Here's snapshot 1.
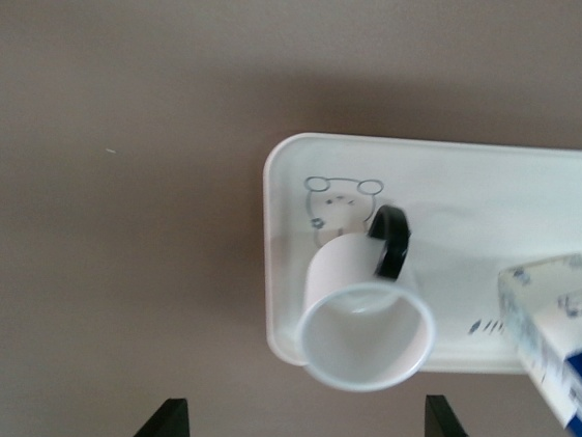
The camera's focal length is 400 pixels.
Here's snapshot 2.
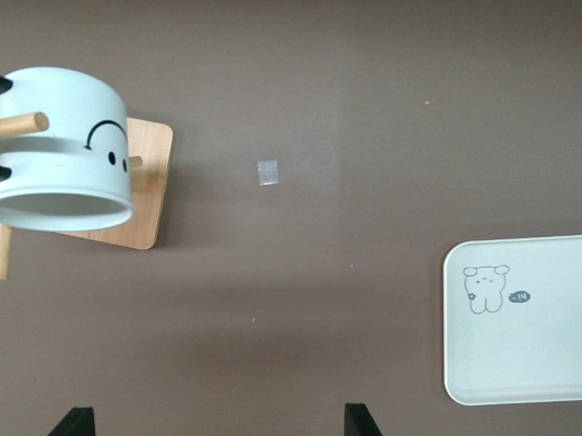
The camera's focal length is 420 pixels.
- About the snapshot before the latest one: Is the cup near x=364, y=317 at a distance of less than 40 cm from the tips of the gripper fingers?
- yes
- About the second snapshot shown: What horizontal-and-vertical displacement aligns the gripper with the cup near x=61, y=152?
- left by 10 cm and up by 12 cm
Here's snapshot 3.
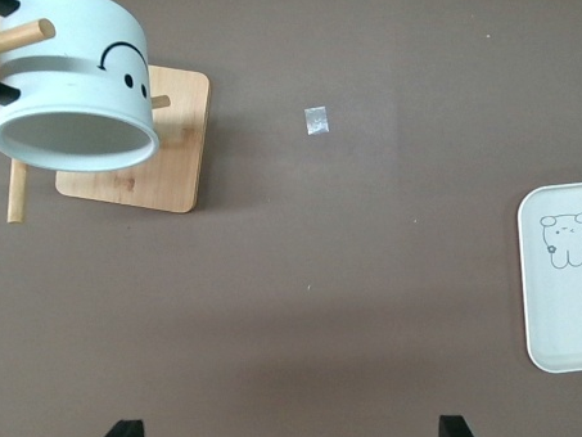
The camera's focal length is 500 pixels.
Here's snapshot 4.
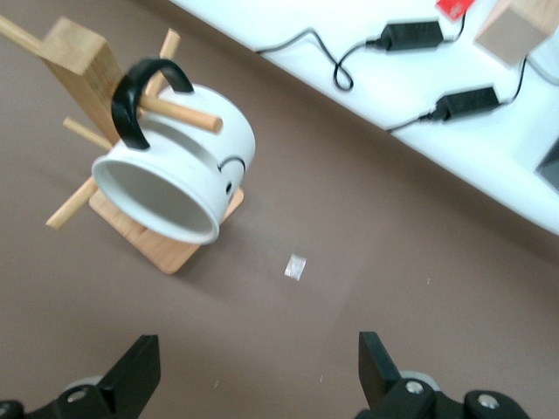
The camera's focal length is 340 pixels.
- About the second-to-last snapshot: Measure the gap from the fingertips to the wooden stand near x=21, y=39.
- about 23 cm
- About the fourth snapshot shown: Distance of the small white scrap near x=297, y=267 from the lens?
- about 51 cm
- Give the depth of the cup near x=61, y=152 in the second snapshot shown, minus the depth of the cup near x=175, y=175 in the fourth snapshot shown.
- 5 cm
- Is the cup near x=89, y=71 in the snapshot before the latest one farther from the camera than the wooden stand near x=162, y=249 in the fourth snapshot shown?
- no
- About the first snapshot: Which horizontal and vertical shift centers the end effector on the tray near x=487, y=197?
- right by 13 cm and up by 9 cm
